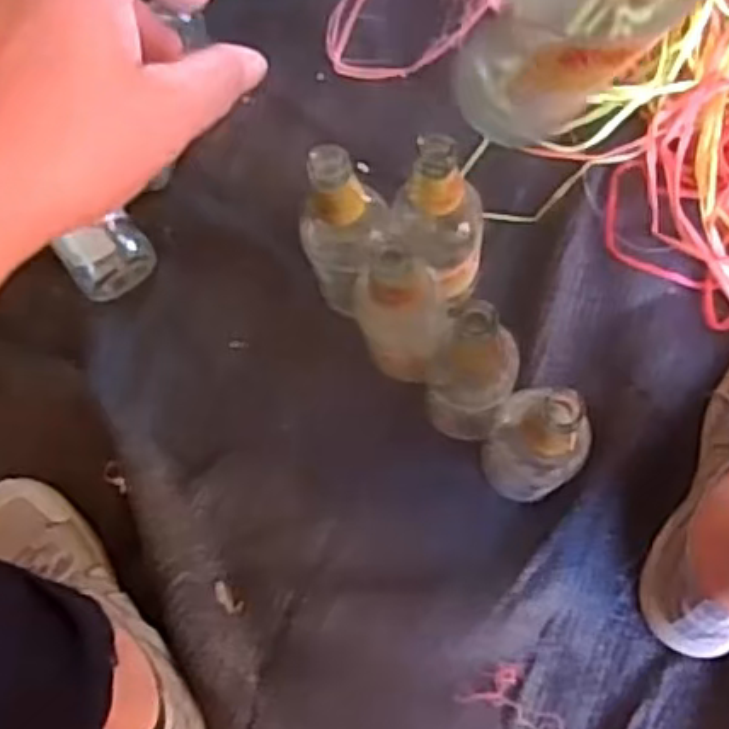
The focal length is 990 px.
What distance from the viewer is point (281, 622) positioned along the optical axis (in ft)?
2.674

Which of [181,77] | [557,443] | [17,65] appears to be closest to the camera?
[17,65]

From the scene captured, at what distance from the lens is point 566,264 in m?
0.847

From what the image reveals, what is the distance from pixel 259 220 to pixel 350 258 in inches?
7.59

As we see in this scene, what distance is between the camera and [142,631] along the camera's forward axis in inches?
30.76

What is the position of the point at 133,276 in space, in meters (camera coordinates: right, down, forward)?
(-0.199, -0.077, 0.868)

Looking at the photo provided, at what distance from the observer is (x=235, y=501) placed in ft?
2.777

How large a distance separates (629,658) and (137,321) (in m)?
0.503

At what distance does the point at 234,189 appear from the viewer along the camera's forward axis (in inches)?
35.32

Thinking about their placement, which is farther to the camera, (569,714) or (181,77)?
(569,714)

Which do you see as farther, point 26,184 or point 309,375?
point 309,375

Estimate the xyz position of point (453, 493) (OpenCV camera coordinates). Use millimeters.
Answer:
(73, 102, 802)

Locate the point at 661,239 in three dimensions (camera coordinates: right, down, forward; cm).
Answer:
(26.0, -10.9, 84.1)

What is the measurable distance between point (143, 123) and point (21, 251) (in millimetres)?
57

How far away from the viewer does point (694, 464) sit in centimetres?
81.5

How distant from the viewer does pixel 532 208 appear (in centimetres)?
86.3

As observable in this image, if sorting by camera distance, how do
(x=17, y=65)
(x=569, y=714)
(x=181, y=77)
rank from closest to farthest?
(x=17, y=65)
(x=181, y=77)
(x=569, y=714)

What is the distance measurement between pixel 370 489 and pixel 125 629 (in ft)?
0.695

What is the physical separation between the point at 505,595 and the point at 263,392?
262 millimetres

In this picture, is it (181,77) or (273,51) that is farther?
(273,51)

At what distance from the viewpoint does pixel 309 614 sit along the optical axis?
31.93 inches

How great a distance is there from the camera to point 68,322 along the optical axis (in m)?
0.897

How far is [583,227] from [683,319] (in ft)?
0.387
